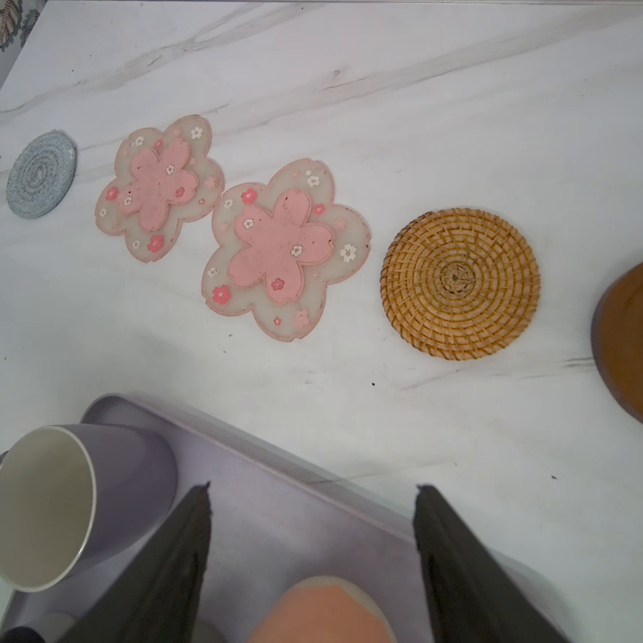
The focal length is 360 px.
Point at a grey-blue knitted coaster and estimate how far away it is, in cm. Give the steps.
Position in the image: (42, 172)
Opposite edges: (17, 215), (65, 135)
Size in the image = √((65 - 17)² + (215 - 135)²) = 93 px
True size ≈ 10.7 cm
Distance from the camera = focal length × true size / size in the image = 360 × 10.7 / 93 = 41.4 cm
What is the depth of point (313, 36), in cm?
36.3
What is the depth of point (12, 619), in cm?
30.1
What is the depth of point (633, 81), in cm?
26.1
